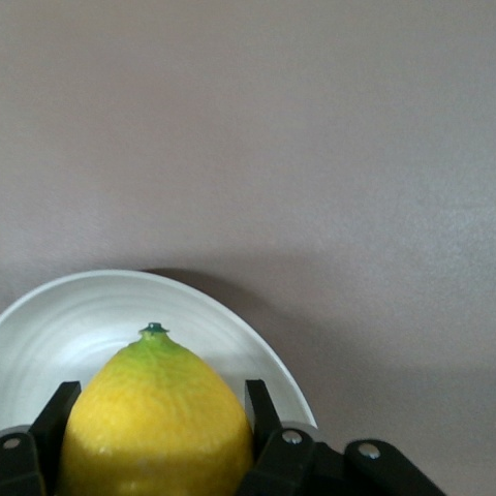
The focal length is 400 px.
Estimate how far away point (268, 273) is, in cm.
20.3
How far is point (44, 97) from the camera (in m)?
0.240
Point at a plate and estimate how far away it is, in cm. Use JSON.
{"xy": [59, 333], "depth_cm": 21.8}
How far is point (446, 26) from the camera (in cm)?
18.3
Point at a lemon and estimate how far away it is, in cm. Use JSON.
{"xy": [158, 426], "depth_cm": 10.0}
